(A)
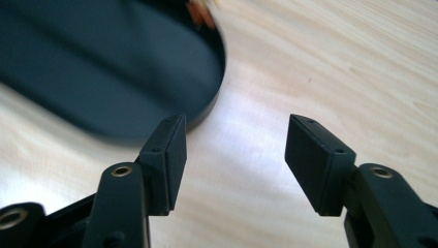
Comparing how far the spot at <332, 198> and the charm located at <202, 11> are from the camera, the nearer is the spot at <332, 198>.
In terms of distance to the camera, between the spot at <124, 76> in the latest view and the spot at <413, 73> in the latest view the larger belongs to the spot at <413, 73> in the latest view.
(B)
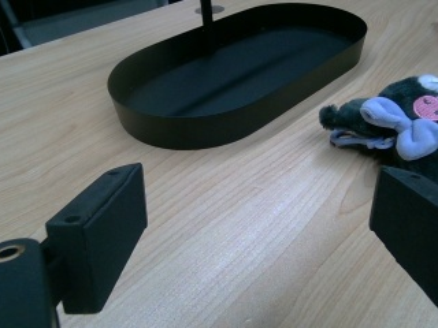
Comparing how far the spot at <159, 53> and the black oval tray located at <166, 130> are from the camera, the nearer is the black oval tray located at <166, 130>.
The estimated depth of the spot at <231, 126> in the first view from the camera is 203 mm.
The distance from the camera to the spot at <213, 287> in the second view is 152 mm.
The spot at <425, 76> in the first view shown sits 251 mm from the camera.
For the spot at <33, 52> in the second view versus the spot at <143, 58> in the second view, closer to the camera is the spot at <143, 58> in the second view.
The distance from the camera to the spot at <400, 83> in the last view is 196 mm.
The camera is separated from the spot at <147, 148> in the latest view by 239 mm.
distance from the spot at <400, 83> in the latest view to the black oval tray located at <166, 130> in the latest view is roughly 167 mm
